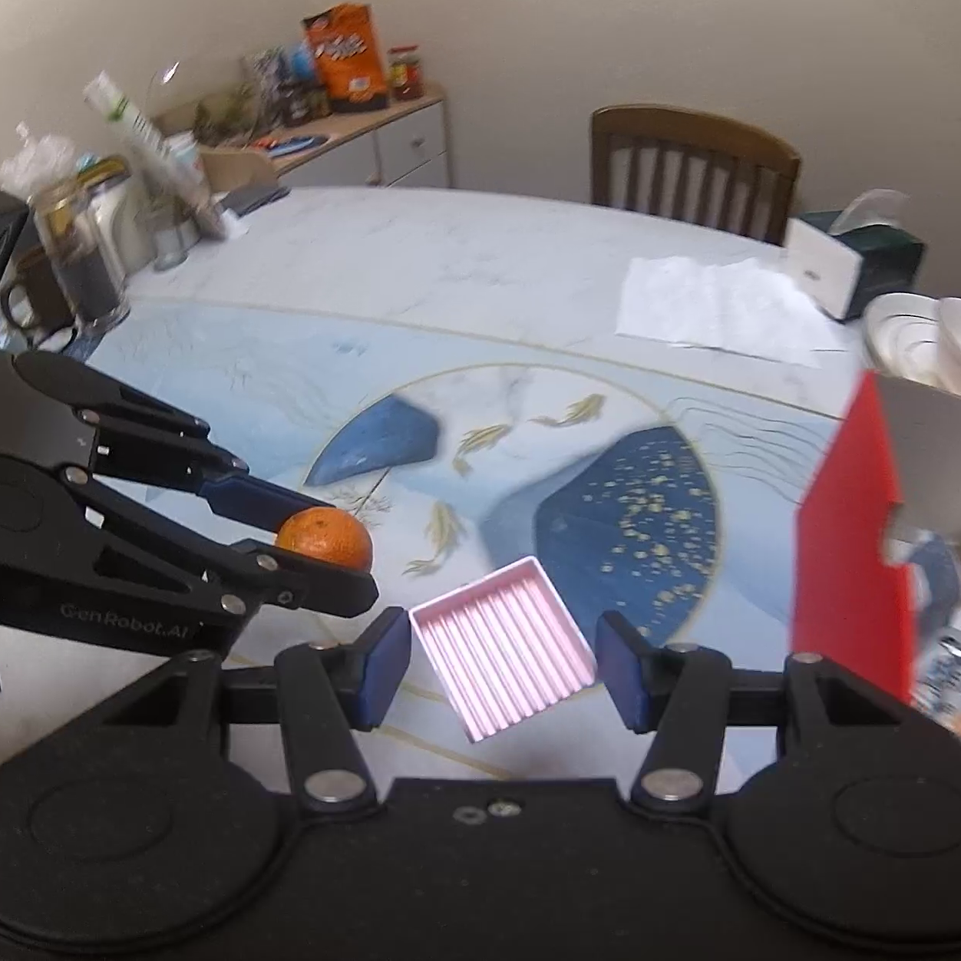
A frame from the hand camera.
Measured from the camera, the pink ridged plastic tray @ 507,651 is 15.0cm away.
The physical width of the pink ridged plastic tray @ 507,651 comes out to 4.0cm.
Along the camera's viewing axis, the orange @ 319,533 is 18.9cm out.
